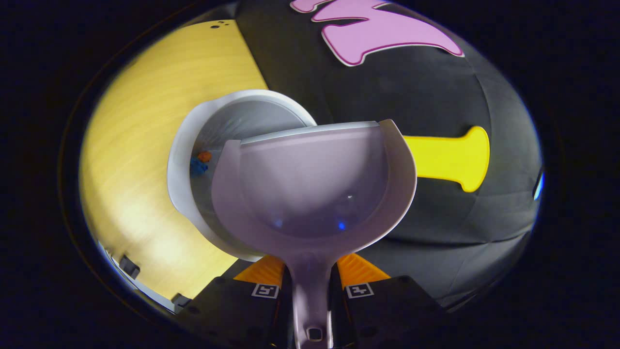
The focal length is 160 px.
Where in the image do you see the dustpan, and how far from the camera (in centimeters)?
[315,189], 15.5 centimeters

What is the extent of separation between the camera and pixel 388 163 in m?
0.154

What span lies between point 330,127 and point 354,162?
5.0 centimetres

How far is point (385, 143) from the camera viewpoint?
0.513ft

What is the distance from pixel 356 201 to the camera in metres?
0.148

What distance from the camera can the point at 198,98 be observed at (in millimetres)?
277

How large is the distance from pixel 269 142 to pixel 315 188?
0.077 metres

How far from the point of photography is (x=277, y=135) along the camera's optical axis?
0.164m

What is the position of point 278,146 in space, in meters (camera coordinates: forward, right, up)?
(0.162, -0.035, 0.039)

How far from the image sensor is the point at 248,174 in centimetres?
16.7

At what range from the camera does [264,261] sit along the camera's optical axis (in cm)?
10.2

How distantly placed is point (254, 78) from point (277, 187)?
503 millimetres

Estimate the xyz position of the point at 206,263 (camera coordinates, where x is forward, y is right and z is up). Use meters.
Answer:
(0.274, -0.271, -0.252)

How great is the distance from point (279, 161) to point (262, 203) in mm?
55

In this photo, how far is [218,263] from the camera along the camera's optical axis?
11.90 inches
